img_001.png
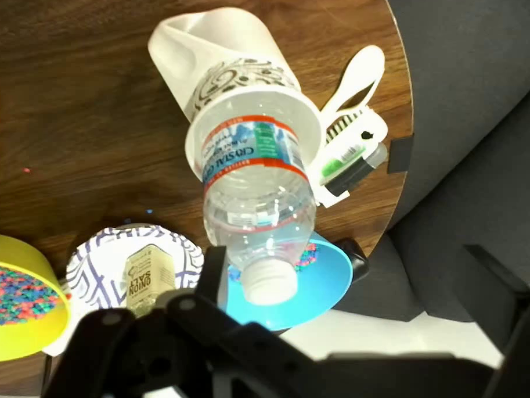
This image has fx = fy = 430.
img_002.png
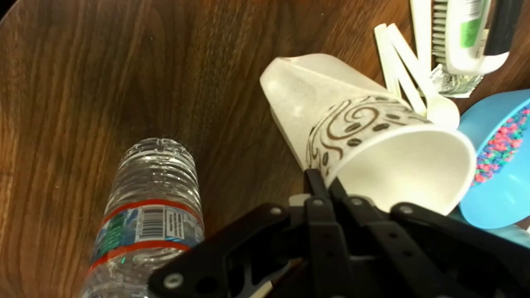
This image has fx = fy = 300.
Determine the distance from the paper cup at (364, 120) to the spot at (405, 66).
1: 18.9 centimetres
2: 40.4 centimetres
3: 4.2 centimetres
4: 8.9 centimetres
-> 1
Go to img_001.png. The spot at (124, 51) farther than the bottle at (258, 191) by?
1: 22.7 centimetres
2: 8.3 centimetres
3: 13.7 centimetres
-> 3
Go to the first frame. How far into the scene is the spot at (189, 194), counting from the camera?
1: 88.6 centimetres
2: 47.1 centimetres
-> 2
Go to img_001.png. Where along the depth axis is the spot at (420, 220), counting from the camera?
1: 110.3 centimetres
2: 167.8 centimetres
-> 2
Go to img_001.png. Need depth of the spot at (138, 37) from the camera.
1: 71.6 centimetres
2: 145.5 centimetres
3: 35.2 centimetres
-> 3
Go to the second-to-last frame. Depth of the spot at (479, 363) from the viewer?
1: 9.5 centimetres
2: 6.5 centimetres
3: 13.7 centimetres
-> 1
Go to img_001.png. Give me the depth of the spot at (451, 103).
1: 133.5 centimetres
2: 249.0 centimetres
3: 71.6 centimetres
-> 1
